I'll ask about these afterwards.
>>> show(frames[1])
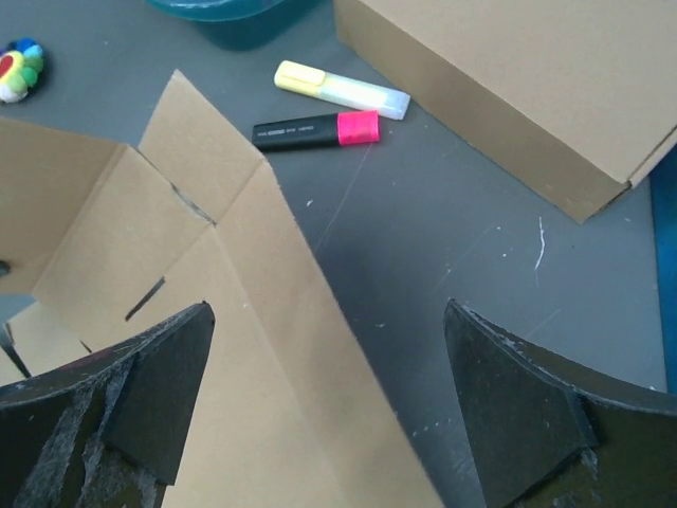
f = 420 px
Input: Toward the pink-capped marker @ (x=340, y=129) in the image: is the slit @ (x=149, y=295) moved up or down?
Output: up
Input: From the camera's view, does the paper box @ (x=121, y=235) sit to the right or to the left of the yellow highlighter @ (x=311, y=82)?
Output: left
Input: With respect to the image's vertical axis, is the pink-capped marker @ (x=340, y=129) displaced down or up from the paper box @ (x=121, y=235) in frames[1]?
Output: up
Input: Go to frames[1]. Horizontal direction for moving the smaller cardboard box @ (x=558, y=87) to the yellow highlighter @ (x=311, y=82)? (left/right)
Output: left
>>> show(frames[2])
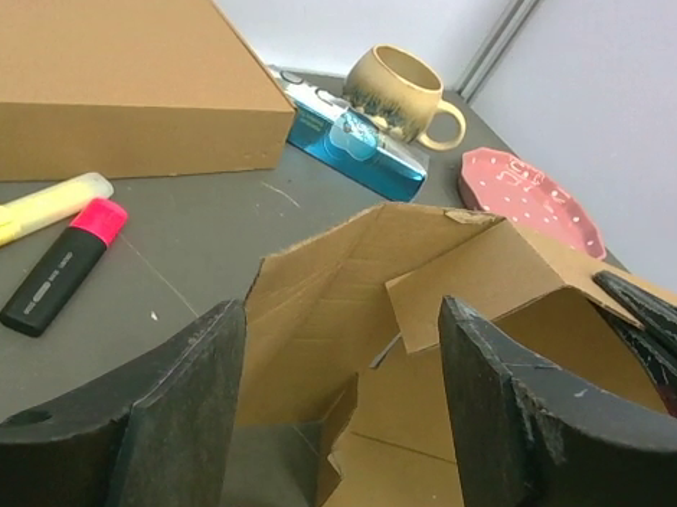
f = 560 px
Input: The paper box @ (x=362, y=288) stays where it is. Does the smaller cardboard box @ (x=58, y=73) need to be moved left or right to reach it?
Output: right
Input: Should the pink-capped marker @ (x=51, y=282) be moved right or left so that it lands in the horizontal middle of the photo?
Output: right
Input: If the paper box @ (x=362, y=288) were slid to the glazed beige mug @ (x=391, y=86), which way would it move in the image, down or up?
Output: up
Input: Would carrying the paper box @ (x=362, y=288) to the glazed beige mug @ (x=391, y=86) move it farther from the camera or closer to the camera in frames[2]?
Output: farther
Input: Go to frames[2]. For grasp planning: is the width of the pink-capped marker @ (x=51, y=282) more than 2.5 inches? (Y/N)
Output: N
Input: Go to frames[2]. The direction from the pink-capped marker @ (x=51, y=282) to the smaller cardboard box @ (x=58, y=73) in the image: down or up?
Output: up
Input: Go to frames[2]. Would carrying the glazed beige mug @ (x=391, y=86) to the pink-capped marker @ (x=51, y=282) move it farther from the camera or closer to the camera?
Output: closer
